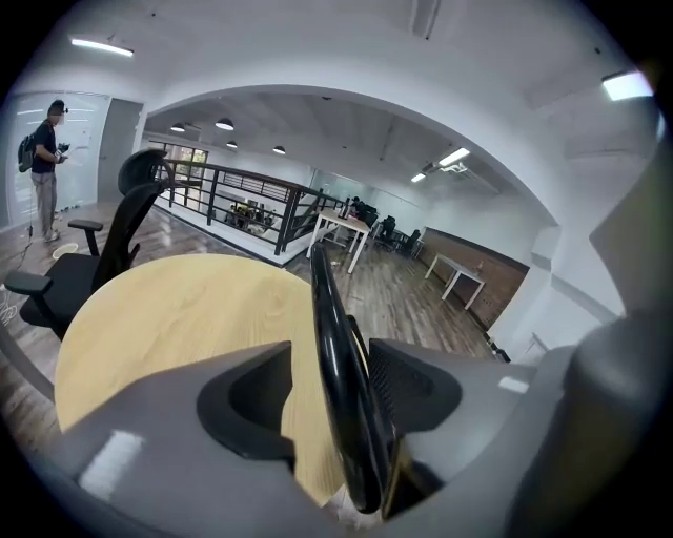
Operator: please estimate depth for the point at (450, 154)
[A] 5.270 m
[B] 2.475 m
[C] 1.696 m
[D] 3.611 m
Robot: B
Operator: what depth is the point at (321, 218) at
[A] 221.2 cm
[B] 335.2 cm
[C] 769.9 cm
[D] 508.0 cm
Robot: A
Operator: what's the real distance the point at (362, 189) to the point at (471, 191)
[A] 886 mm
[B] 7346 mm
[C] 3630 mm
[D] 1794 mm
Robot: C
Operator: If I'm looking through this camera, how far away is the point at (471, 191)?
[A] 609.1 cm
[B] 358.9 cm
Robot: B
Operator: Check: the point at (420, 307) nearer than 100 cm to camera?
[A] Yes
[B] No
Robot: B
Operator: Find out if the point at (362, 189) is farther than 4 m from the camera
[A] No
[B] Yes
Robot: B
